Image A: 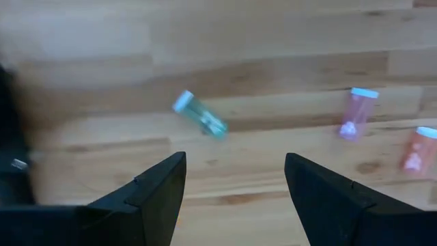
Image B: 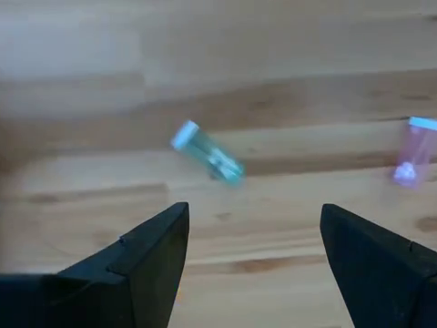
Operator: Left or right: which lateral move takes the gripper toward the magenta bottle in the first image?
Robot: right
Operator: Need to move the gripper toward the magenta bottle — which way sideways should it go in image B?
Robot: right
